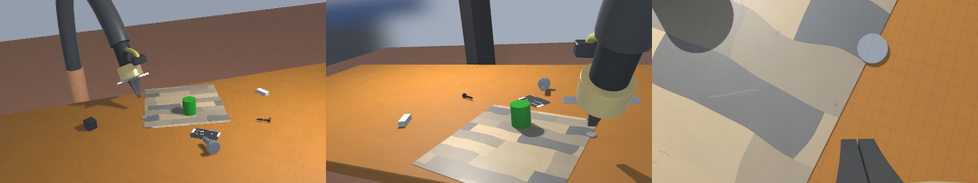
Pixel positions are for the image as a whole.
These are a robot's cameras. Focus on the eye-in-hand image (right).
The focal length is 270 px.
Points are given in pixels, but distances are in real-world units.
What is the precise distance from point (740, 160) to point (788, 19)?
0.325 ft

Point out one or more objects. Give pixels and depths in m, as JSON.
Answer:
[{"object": "coin", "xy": [872, 48], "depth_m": 0.177}]

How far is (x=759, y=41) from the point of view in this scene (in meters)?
0.186

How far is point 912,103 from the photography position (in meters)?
0.174

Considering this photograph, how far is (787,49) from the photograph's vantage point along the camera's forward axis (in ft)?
0.603

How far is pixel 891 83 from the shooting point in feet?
0.580

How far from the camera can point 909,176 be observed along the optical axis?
0.560ft

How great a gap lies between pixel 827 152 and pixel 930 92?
2.99 inches

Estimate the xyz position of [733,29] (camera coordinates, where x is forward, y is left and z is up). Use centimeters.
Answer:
(18.9, 5.6, 4.3)

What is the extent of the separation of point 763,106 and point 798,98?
24 mm

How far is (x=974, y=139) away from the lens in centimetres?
16.9

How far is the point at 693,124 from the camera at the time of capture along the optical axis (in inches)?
7.29

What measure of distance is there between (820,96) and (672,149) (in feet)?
0.347

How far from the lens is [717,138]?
7.20 inches

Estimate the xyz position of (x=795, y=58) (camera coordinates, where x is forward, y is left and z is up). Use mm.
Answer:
(183, 13, 22)
